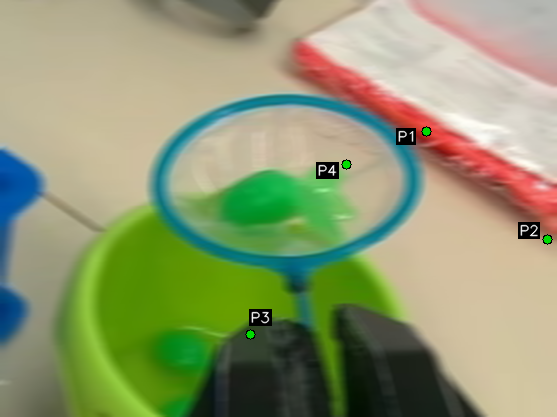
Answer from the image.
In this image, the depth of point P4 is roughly 0.21 m.
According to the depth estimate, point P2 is 0.46 m from the camera.
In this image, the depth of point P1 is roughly 0.49 m.
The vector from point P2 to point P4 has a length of 0.30 m.
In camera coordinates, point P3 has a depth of 0.08 m.
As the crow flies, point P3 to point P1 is 0.43 m.
